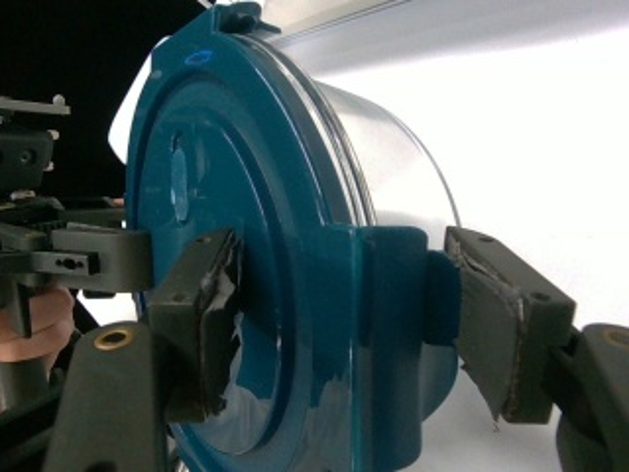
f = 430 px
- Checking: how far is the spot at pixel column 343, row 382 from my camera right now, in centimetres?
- 7.4 cm
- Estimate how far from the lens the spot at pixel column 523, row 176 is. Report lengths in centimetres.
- 17.1 cm
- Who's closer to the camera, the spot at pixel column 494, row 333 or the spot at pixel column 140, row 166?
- the spot at pixel column 494, row 333
